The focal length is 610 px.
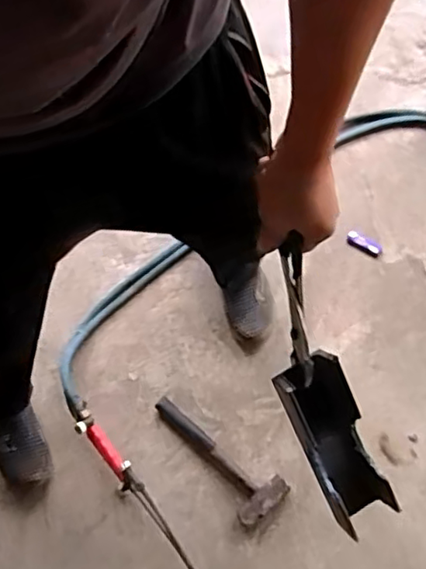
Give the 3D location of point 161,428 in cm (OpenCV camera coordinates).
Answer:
(-10.5, 29.6, 126.2)

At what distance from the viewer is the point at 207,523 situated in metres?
1.188

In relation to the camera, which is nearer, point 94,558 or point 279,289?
point 94,558

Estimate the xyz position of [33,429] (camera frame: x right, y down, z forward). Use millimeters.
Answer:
(-361, 293, 1248)

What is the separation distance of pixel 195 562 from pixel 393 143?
3.440 feet

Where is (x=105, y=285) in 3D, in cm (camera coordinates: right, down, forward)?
(-24.1, 0.2, 139.2)

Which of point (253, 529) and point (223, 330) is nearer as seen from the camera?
point (253, 529)

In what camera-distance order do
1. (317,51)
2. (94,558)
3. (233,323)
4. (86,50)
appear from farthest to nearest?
(233,323) → (94,558) → (317,51) → (86,50)

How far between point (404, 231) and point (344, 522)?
890 mm

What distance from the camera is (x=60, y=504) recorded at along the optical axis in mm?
1225

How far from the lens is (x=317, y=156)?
529 millimetres

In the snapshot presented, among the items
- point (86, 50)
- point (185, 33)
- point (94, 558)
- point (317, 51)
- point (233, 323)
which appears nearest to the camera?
point (86, 50)

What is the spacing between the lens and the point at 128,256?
1.412 m

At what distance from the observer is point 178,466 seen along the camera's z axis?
123.0 centimetres

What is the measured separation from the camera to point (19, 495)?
4.050 feet

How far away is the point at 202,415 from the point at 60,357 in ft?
1.060

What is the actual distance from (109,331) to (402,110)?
2.928 ft

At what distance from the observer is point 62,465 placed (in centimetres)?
125.8

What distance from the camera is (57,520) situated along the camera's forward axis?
1209 mm

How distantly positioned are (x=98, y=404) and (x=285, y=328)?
42.5cm

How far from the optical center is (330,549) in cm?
116.8

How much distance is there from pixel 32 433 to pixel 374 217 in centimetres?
88.9

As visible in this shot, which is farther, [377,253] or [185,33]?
[377,253]
